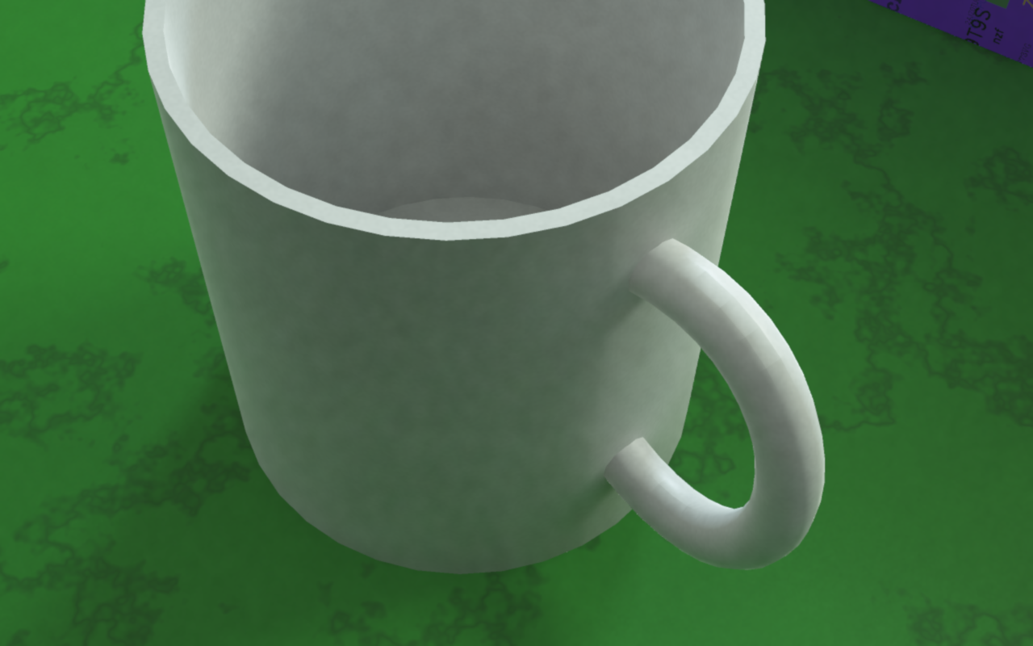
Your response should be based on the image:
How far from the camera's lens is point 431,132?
0.962ft

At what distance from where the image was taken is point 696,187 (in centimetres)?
19.8

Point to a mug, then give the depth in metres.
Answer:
[483, 326], 0.199 metres

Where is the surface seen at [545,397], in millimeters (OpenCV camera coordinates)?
(4, 11, 217)

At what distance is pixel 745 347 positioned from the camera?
191mm

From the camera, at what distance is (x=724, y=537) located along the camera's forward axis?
22.5 cm

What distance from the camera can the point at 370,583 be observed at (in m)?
0.261

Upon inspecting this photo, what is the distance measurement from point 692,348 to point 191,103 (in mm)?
93

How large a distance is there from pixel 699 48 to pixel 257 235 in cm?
8.6

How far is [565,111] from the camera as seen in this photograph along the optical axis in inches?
11.10

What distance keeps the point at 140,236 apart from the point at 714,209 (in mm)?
148

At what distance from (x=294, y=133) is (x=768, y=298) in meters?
0.105

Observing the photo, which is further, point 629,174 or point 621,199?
point 629,174

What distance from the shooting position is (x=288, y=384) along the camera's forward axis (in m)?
0.226

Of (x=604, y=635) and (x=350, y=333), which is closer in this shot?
(x=350, y=333)

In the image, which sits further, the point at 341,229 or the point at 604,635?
the point at 604,635

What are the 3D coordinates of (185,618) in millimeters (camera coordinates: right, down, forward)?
(-60, 54, 256)

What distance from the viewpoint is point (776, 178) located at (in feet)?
1.052
